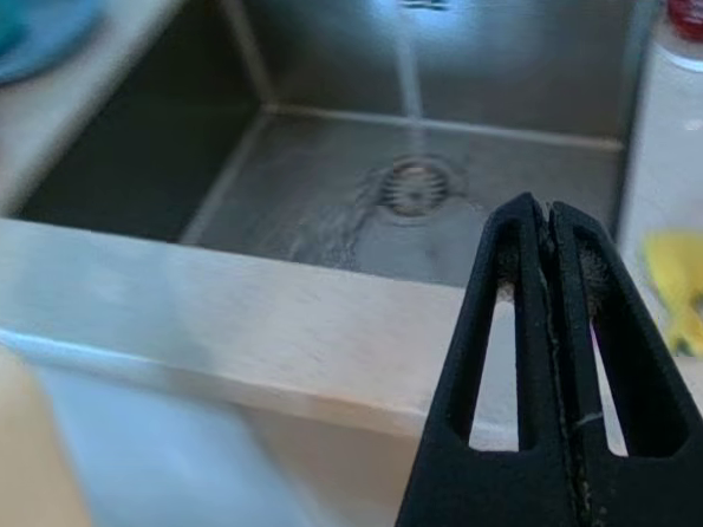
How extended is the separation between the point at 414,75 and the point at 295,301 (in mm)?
453

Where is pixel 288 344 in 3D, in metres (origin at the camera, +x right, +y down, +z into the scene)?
(-0.042, 0.056, 0.545)

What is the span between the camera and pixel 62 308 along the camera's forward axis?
2.003 ft

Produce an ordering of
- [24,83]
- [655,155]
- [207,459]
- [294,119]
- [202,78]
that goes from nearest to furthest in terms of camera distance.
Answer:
[655,155] < [207,459] < [24,83] < [202,78] < [294,119]

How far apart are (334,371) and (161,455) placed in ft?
0.974

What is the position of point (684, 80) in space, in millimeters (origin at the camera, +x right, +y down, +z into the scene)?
(293, -162, 633)

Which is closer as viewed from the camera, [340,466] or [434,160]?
[340,466]

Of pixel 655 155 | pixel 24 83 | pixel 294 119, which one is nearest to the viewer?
pixel 655 155

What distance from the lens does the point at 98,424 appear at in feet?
2.371

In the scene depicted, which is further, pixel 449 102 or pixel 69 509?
pixel 449 102

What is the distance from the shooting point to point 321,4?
2.938ft

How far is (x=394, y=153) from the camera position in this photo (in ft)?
3.154

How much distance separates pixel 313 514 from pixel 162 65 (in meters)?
0.498

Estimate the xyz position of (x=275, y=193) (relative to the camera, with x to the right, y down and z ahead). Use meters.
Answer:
(-0.089, -0.087, 0.953)

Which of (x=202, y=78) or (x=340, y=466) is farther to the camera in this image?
(x=202, y=78)

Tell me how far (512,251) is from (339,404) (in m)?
0.412

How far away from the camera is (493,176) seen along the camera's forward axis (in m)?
0.904

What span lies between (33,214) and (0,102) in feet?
0.462

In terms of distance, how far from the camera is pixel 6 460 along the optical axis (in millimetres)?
303

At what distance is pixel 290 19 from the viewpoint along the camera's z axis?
36.43 inches

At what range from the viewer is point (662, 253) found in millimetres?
506

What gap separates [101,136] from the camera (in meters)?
0.791

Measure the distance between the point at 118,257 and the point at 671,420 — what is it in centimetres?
58.9
